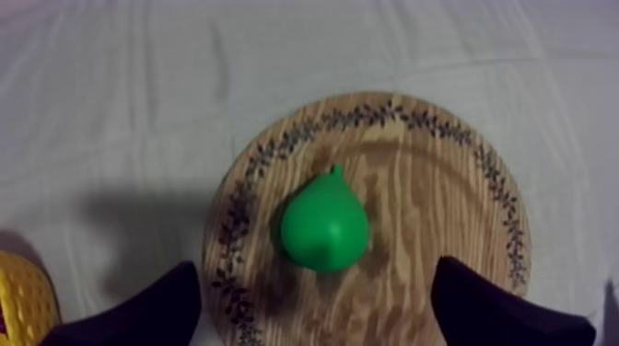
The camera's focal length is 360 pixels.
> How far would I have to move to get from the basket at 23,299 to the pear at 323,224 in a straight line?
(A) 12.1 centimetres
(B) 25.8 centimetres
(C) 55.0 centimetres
(B)
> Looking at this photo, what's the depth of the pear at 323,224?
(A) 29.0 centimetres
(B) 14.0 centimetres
(A)
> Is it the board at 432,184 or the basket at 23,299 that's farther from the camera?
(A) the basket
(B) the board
(B)
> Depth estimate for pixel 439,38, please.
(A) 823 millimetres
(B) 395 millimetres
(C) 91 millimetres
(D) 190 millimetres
(B)
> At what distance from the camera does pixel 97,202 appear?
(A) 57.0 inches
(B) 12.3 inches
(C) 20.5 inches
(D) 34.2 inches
(B)
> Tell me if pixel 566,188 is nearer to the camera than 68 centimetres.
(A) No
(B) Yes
(B)
